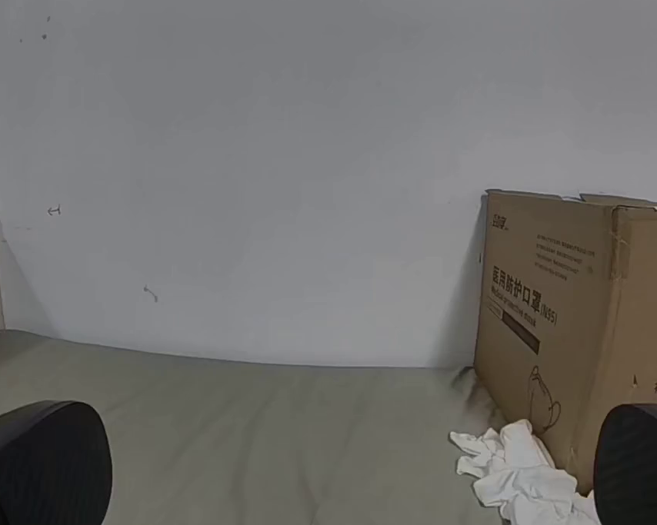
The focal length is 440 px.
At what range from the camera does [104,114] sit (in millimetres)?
1107

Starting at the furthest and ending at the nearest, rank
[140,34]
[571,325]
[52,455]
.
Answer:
1. [140,34]
2. [571,325]
3. [52,455]

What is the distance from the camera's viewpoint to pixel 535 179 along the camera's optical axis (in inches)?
43.51

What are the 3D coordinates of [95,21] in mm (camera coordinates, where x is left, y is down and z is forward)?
(713, -693, 1052)

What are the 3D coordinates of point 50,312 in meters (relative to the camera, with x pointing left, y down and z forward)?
(0.885, 0.183, 1.224)

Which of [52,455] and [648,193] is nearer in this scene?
[52,455]

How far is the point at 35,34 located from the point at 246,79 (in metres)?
0.76

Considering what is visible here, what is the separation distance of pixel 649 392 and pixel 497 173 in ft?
2.35

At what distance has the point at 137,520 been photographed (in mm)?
552

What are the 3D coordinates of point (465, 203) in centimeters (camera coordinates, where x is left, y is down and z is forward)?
(-36.5, -15.4, 112.5)

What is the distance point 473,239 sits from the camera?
1143 millimetres

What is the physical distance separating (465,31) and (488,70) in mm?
123

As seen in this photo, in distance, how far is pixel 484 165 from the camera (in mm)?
1103

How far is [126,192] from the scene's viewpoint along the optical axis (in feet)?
3.77

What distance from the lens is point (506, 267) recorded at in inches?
37.73

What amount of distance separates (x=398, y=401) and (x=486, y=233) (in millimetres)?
490

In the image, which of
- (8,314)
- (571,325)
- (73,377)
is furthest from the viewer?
(8,314)

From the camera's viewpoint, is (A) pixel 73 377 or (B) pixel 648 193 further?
(B) pixel 648 193

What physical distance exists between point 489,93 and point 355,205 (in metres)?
0.48

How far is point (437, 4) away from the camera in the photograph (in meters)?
1.02

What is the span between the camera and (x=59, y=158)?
1.14 meters

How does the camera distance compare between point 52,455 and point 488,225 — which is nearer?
point 52,455

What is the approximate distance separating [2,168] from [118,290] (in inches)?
22.58
